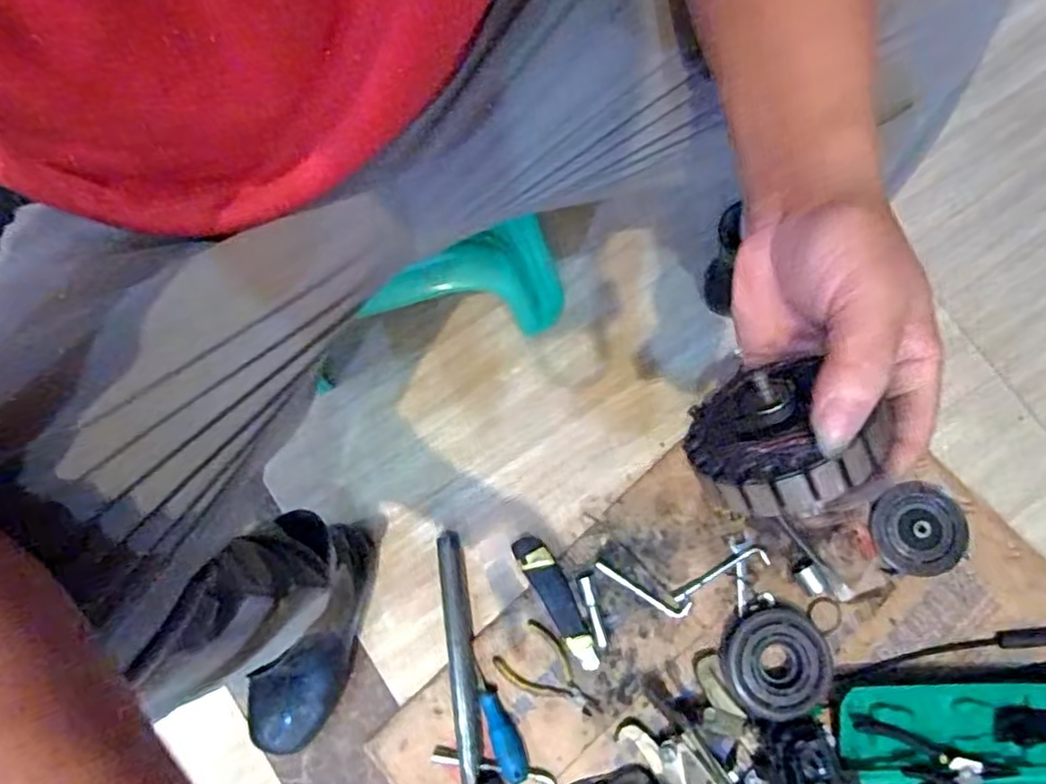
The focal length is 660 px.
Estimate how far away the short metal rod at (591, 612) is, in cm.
74.6
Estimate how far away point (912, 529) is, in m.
0.74
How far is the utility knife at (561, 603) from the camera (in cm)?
74.6
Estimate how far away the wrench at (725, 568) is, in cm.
75.4
